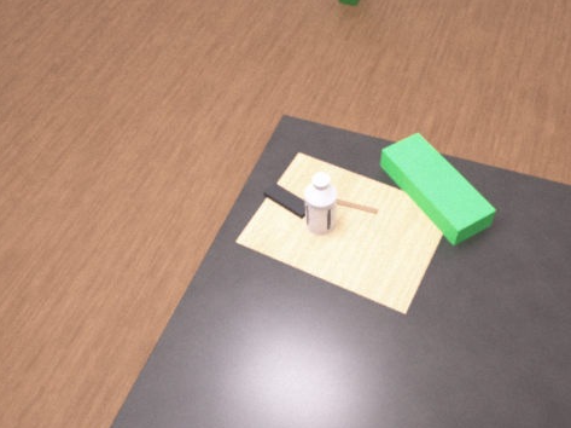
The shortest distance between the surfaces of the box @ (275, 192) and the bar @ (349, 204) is 2.7 cm.
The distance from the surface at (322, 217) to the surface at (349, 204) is 10.4 cm.
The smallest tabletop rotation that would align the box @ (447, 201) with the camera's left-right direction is 60°.
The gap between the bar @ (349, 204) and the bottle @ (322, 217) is 2.5 cm.
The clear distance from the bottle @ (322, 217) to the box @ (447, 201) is 15.4 cm.
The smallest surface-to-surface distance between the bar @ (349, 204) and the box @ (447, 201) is 7.1 cm.
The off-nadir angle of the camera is 38°.
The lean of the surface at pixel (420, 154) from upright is 90°.
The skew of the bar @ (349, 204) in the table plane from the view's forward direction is 67°.
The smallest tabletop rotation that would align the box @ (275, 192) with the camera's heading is 47°.
